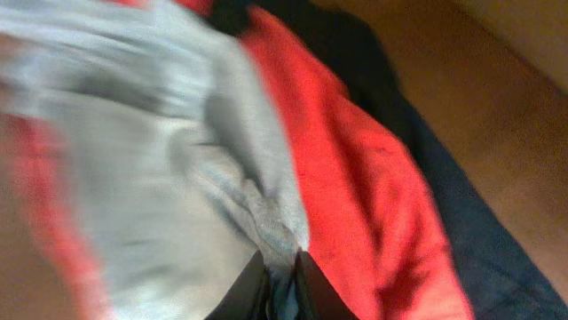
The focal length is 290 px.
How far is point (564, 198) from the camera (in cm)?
21.3
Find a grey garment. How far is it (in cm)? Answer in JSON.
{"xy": [137, 79], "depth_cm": 24.7}
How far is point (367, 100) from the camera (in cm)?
21.1
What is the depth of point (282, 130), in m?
0.214
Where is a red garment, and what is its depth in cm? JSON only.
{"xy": [379, 250], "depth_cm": 17.6}
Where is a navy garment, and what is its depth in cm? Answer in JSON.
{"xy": [511, 293], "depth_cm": 17.0}
